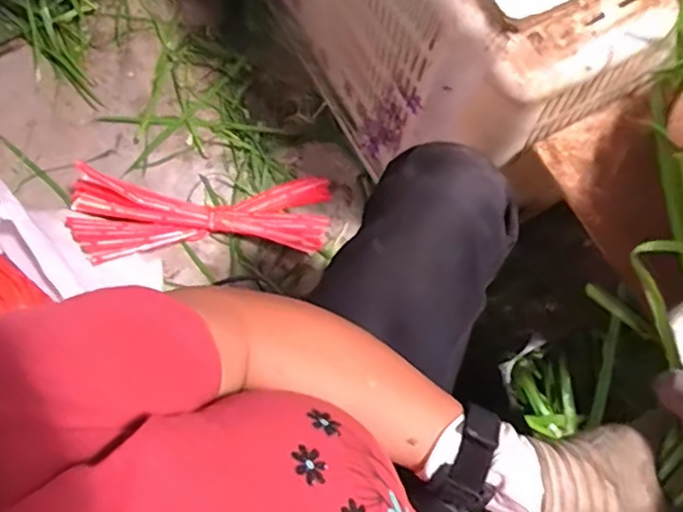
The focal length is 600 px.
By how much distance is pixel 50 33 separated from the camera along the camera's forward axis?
0.879 metres

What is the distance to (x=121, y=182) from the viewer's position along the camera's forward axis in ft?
2.681

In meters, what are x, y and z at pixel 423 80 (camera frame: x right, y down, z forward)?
(0.079, -0.169, 0.577)

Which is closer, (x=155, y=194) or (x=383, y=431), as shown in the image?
(x=383, y=431)

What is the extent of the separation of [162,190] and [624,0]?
608 millimetres

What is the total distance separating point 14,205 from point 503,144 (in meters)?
0.546

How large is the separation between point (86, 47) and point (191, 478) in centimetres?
84.8

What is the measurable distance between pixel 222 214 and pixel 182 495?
2.039ft

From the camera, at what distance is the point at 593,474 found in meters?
0.359

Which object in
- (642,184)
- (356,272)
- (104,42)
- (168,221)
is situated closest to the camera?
(356,272)

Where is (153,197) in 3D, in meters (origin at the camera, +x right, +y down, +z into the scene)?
(-0.257, -0.079, 0.817)

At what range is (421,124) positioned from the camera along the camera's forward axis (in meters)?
0.640

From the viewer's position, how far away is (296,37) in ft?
2.760

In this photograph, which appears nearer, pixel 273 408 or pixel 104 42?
pixel 273 408

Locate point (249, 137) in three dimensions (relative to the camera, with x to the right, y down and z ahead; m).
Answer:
(-0.131, -0.167, 0.846)

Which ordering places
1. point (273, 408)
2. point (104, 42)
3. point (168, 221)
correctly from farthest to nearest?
point (104, 42) → point (168, 221) → point (273, 408)

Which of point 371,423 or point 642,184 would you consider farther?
point 642,184

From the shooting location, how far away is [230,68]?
0.864m

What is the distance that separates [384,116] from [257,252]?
0.257 m

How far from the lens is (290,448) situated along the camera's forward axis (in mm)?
258

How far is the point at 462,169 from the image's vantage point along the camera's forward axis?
1.413ft

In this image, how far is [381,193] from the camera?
0.467 meters

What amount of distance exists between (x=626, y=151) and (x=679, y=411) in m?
0.274
